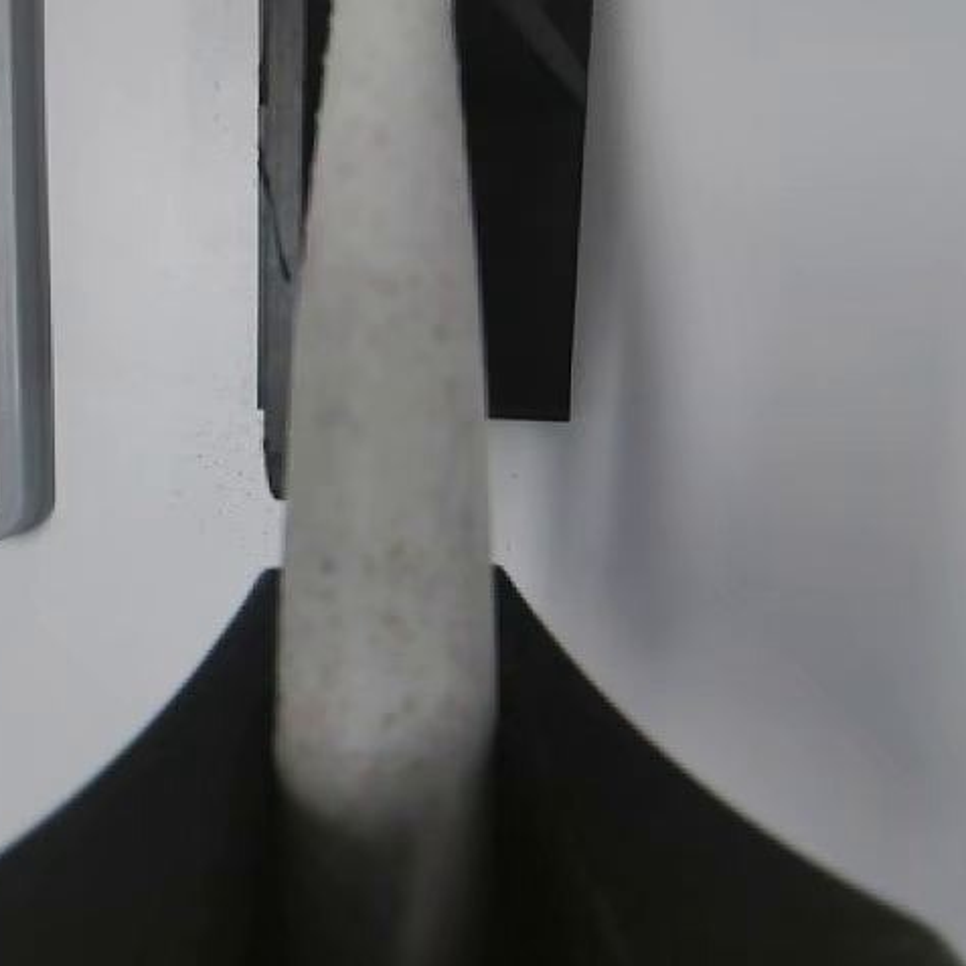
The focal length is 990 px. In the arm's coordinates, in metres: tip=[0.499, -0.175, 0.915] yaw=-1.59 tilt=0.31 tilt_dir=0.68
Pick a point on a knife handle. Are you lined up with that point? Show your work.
Knife handle: pixel (381, 509)
Spot straight below the gripper: (385, 657)
Offset right in the image ~ 0.005 m
Offset up in the image ~ 0.026 m
Image right, in the arm's axes = (cos(yaw), sin(yaw)) = (cos(-1.59), sin(-1.59)) = (-0.019, -1.000)
Image up, in the arm's axes = (-sin(yaw), cos(yaw)) = (1.000, -0.019)
Move = offset right * image right + offset up * image up = 0.005 * (-0.019, -1.000) + 0.026 * (1.000, -0.019) = (0.026, -0.005) m
Target = tip + move = (0.499, -0.175) + (0.026, -0.005) = (0.525, -0.180) m
Length of the move = sqrt(0.026**2 + (-0.005)**2) = 0.026 m
Lined up (within 0.02 m)? 0.026 >= 0.02, so no
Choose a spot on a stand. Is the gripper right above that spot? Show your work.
Stand: pixel (533, 225)
Spot straight below the gripper: (385, 657)
Offset right in the image ~ 0.012 m
Offset up in the image ~ 0.054 m
Image right, in the arm's axes = (cos(yaw), sin(yaw)) = (cos(-1.59), sin(-1.59)) = (-0.019, -1.000)
Image up, in the arm's axes = (-sin(yaw), cos(yaw)) = (1.000, -0.019)
Move = offset right * image right + offset up * image up = 0.012 * (-0.019, -1.000) + 0.054 * (1.000, -0.019) = (0.054, -0.013) m
Target = tip + move = (0.499, -0.175) + (0.054, -0.013) = (0.553, -0.188) m
Length of the move = sqrt(0.054**2 + (-0.013)**2) = 0.056 m
Lined up (within 0.02 m)? 0.056 >= 0.02, so no
